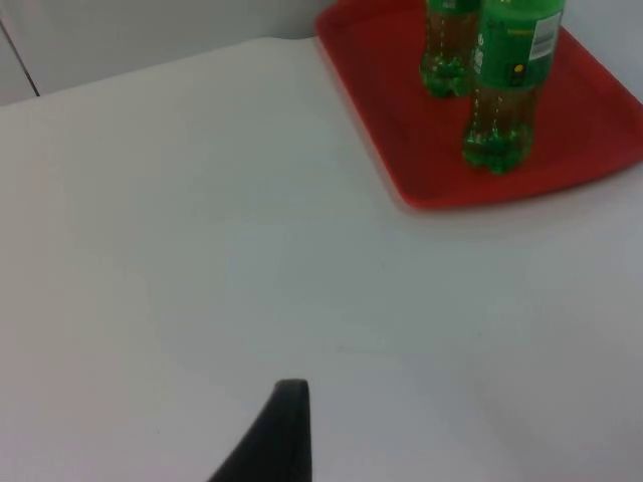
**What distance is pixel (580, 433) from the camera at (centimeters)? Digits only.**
40.7

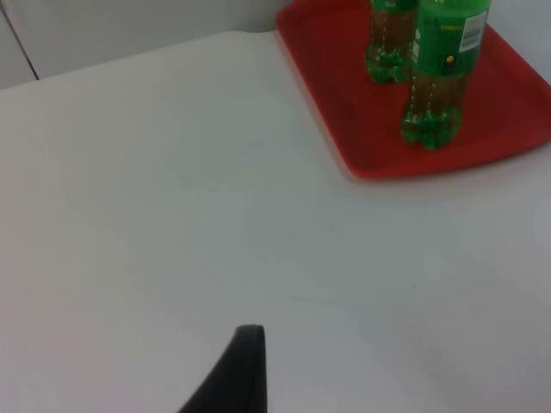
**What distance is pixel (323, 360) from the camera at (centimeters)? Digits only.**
42.2

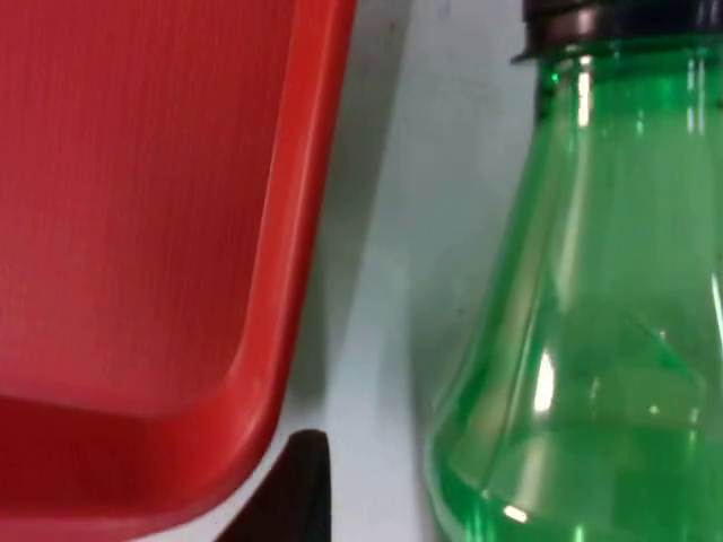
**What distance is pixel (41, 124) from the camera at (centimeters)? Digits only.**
12.4

